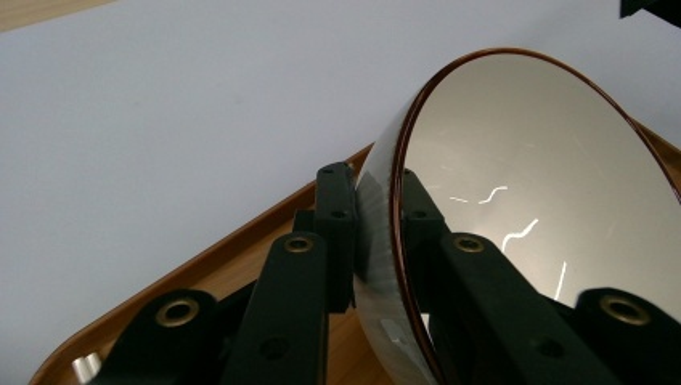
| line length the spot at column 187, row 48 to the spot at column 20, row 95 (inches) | 4.1 |
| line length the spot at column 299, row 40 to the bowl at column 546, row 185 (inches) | 8.1 |
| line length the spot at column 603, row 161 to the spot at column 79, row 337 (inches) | 8.9 |
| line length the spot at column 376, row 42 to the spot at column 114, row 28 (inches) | 7.8 |
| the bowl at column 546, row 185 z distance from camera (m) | 0.159 |
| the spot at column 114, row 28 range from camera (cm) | 25.6 |
